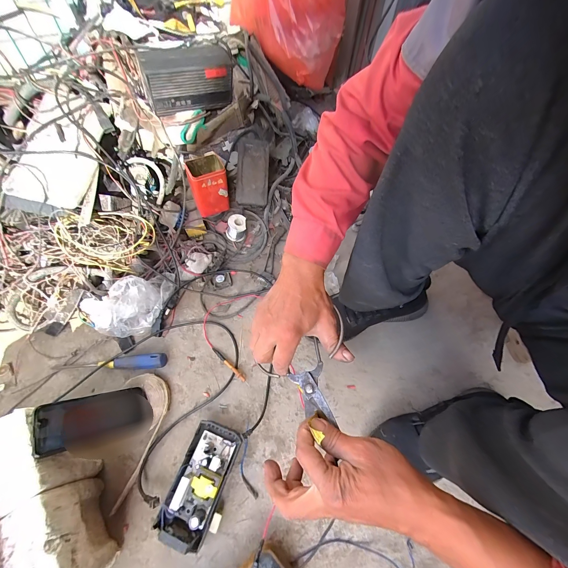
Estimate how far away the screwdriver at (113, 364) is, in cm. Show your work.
Edge pixels: (57, 366), (165, 365)
Actual span across the view ≈ 22.9 cm
Span in pixels = √((165 − 57)² + (366 − 365)²) = 108 px
Focal length ≈ 260 px
Depth = focal length × actual span / span in pixels = 260 × 22.9 / 108 = 55.1 cm
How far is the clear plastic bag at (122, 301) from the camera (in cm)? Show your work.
Edge pixels: (90, 324), (174, 277)
Actual span across the view ≈ 22.0 cm
Span in pixels = √((174 − 90)² + (324 − 277)²) = 96 px
Depth = focal length × actual span / span in pixels = 260 × 22.0 / 96 = 59.6 cm
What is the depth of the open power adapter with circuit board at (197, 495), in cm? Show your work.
Edge pixels: (226, 427), (169, 547)
Actual span across the view ≈ 22.7 cm
Span in pixels = √((226 − 169)² + (547 − 427)²) = 133 px
Depth = focal length × actual span / span in pixels = 260 × 22.7 / 133 = 44.4 cm
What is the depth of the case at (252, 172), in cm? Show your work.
Edge pixels: (253, 137), (251, 207)
Actual span across the view ≈ 19.9 cm
Span in pixels = √((253 − 251)² + (207 − 137)²) = 70 px
Depth = focal length × actual span / span in pixels = 260 × 19.9 / 70 = 73.9 cm
